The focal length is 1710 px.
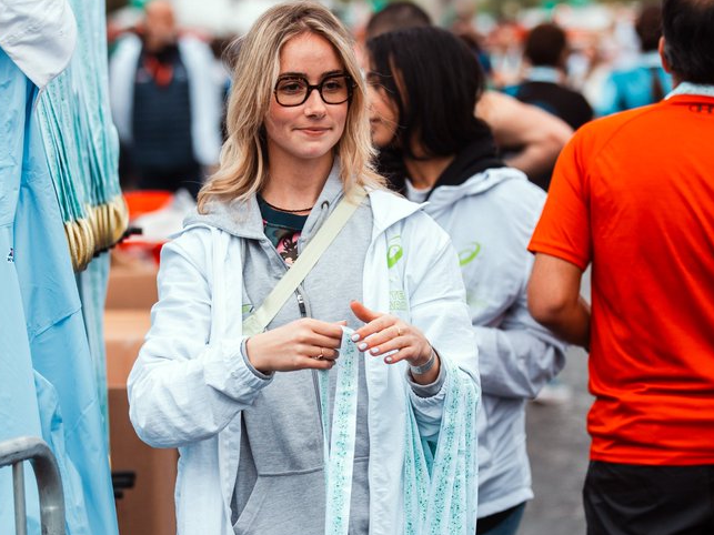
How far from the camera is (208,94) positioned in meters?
13.8

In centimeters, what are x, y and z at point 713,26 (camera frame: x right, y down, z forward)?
(76, -51, 368)

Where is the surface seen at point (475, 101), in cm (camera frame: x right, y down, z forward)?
(30, -42, 436)

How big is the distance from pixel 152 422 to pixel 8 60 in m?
0.87

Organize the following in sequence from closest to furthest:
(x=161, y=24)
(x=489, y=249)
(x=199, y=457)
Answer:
(x=199, y=457) < (x=489, y=249) < (x=161, y=24)

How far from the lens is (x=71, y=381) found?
3552mm

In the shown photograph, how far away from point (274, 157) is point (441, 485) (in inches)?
28.8

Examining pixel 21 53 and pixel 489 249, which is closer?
pixel 21 53

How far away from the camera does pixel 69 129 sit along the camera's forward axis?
13.3 feet

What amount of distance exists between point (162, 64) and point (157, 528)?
29.5ft

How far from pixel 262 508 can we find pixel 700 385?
1031mm

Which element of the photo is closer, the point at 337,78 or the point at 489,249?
the point at 337,78

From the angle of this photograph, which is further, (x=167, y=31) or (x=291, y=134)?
(x=167, y=31)

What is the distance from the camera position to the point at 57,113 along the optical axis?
3958 mm

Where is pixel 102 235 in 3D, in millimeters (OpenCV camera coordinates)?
(-639, -80, 4289)

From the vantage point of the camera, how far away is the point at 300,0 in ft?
11.3

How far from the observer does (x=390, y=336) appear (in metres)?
2.96

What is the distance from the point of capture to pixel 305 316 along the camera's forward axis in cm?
321

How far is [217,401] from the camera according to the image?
9.96 feet

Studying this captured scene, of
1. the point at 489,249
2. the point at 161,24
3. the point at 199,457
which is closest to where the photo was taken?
the point at 199,457

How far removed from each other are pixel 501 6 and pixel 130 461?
65525 millimetres

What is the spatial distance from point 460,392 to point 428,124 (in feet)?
4.25

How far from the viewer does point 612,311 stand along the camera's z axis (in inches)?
147
